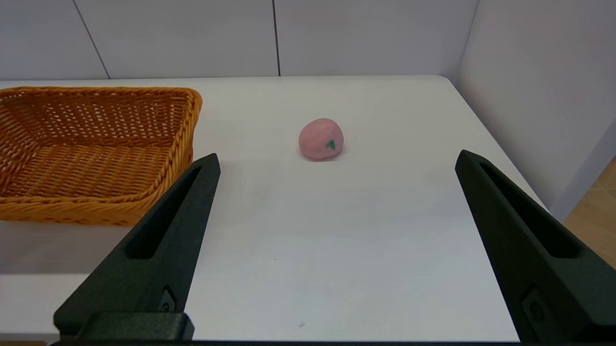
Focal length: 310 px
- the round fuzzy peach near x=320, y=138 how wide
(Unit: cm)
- roughly 6 cm
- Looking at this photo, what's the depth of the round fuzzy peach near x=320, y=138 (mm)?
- roughly 409 mm
